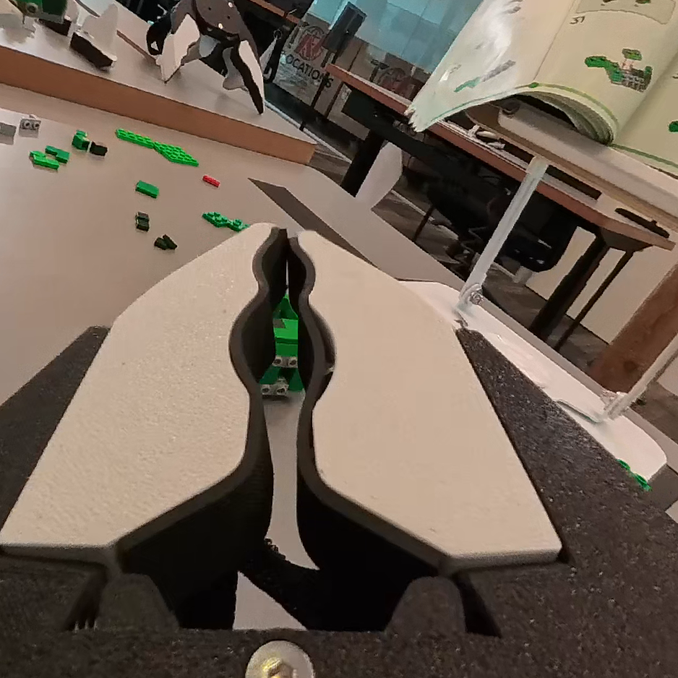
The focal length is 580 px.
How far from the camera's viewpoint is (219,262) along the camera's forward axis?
4.27 inches

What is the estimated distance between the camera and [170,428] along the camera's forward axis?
77 mm

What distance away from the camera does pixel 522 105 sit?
408mm

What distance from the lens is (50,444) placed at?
7.3 centimetres

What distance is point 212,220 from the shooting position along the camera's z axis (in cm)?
42.0

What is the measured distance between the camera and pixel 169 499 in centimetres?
6.9

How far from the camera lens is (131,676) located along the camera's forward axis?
51mm
